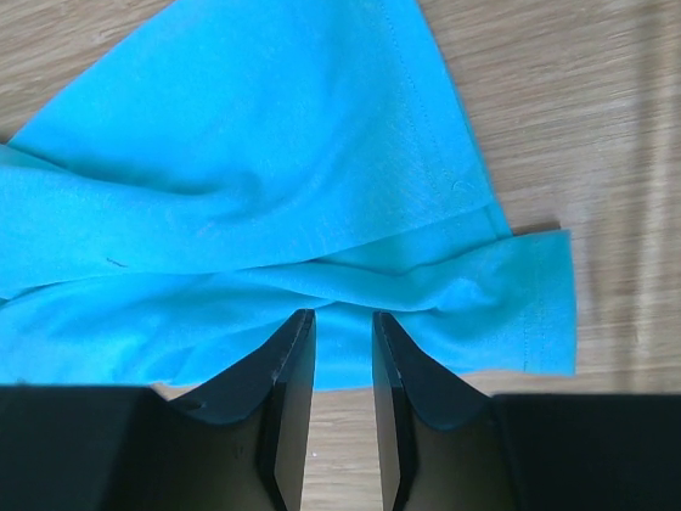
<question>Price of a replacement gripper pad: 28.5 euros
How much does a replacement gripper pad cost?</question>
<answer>A replacement gripper pad costs 28.5 euros.</answer>
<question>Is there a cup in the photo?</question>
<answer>No, there is no cup in the photo.</answer>
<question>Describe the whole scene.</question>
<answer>A bright blue cloth lies loosely folded and wrinkled on a surface with a light wood grain. Two dark gripper fingers reach in from the bottom edge of the photo, with a gap between them.</answer>
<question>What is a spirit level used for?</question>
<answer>A spirit level is used to check whether a surface is perfectly horizontal or vertical.</answer>
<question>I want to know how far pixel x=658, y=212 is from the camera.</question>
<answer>Pixel x=658, y=212 appears at a camera distance of 7.1 inches.</answer>
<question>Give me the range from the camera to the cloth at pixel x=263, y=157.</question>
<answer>Seen from the camera, the cloth at pixel x=263, y=157 lies at a depth of 8.4 inches.</answer>
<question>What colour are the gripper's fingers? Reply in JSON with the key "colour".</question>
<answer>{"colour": "black"}</answer>
